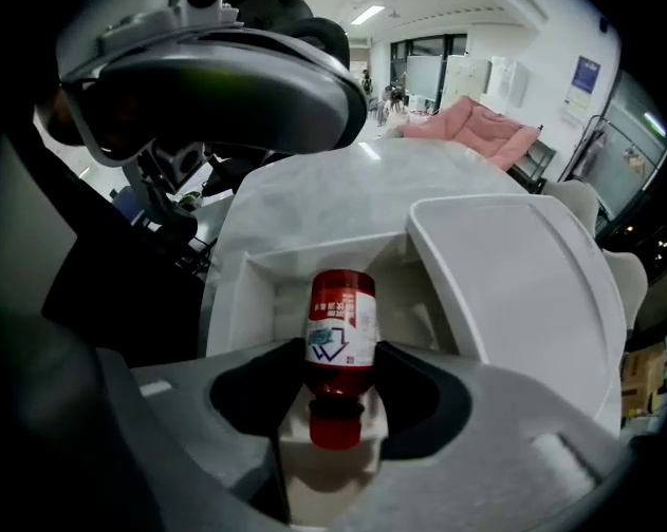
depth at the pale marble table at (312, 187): 28 centimeters
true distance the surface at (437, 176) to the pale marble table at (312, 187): 25 centimeters
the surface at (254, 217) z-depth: 26 centimeters
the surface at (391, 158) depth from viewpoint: 31 centimeters
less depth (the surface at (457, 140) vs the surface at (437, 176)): the surface at (437, 176)
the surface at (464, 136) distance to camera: 75 centimeters
